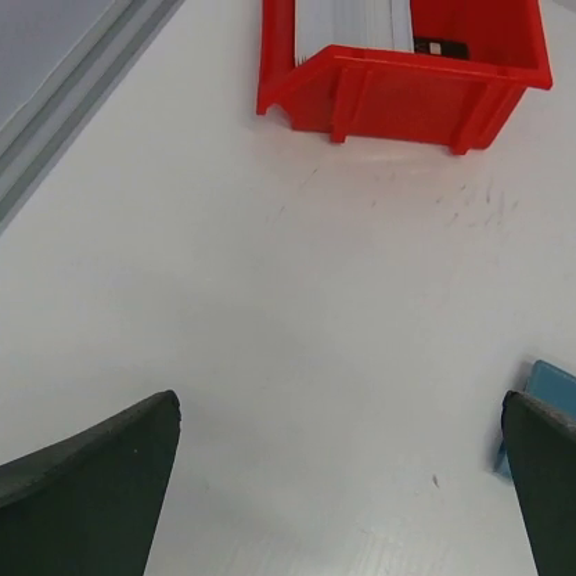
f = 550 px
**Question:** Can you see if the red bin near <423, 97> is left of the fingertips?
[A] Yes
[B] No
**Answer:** B

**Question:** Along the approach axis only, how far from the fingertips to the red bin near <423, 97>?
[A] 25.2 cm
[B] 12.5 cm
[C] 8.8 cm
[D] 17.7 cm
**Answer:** A

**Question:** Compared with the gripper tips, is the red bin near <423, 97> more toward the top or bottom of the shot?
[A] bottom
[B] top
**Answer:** B

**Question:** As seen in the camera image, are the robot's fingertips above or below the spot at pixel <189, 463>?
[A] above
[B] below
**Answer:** A

